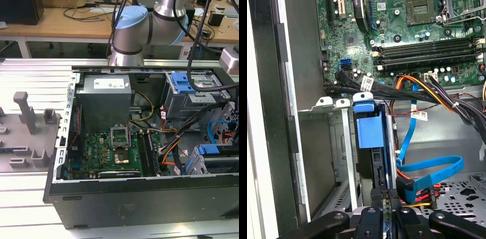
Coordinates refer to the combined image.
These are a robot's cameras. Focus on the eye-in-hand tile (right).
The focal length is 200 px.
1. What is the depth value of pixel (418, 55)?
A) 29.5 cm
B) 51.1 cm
A)
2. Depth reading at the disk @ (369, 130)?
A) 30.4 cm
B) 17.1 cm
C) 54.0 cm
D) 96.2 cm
B)
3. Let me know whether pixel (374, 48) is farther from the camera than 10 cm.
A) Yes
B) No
A)
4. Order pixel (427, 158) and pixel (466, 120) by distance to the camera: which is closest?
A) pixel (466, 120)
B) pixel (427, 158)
A)
